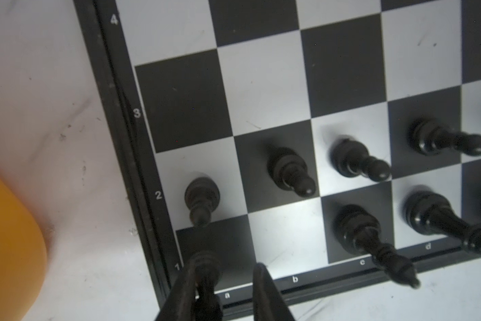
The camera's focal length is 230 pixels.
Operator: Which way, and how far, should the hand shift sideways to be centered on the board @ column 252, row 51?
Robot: Right 1.3 centimeters.
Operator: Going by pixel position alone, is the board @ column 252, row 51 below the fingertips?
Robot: No.
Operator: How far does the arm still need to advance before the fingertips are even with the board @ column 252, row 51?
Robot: 4.3 centimeters.
